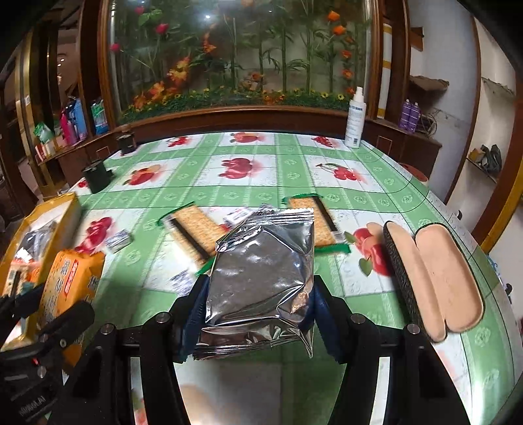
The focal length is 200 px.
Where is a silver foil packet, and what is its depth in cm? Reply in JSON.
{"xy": [260, 283], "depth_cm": 10.4}
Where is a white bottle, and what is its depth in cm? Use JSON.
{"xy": [356, 105], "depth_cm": 40.1}
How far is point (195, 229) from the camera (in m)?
0.215
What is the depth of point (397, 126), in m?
1.002
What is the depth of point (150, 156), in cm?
45.1
